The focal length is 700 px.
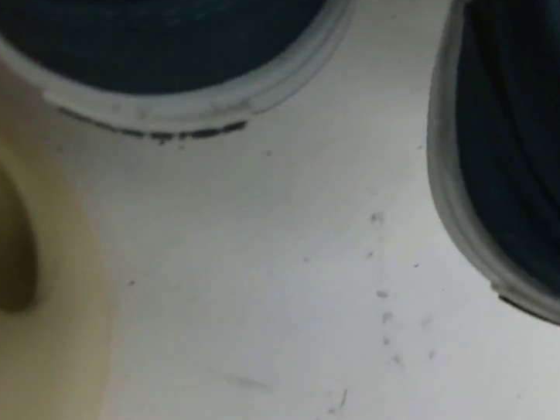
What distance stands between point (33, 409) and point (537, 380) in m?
0.14

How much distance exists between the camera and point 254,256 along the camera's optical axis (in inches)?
8.49

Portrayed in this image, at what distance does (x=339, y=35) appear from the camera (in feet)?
0.69

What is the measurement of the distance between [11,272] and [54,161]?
0.04 metres

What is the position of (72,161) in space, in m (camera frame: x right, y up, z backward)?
(-0.062, 0.015, -0.219)

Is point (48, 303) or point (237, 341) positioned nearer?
point (48, 303)

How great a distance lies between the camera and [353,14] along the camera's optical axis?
0.21 m

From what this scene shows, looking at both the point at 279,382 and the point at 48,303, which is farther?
the point at 279,382

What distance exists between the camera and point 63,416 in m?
0.19

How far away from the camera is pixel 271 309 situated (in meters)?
0.21

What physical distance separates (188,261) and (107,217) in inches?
1.08

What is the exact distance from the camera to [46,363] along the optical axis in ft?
0.61

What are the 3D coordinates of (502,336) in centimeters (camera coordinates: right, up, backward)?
(6.9, -3.9, -21.1)

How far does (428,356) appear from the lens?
0.694 ft

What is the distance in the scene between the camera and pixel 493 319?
21.1cm

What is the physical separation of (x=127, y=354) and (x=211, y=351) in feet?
0.08

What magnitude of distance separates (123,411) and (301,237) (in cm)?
7.3

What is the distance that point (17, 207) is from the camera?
19.6 cm

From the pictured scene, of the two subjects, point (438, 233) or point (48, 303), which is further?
point (438, 233)

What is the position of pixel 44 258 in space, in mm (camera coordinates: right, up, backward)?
(-60, -13, -190)

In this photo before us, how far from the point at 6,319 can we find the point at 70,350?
20 millimetres
